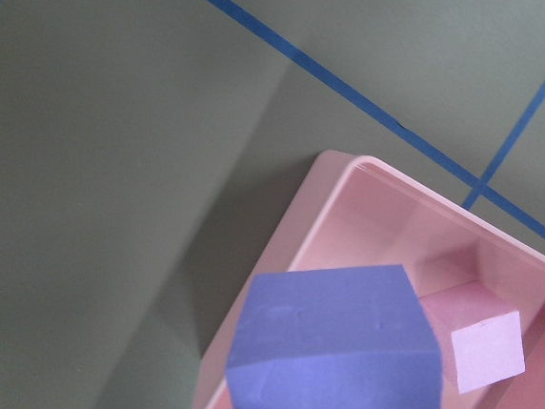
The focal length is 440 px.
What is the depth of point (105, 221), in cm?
35.1
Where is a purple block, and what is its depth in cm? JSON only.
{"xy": [329, 337], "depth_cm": 12.1}
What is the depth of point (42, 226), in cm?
34.3
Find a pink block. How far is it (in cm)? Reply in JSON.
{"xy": [474, 323], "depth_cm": 36.8}
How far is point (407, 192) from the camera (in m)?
0.390
